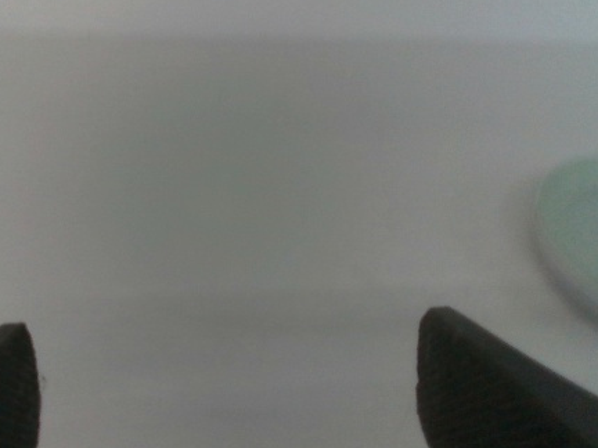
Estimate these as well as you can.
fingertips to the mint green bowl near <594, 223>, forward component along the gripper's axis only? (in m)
Roughly 0.263m.

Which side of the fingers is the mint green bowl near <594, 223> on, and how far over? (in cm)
Right: 23.9cm.

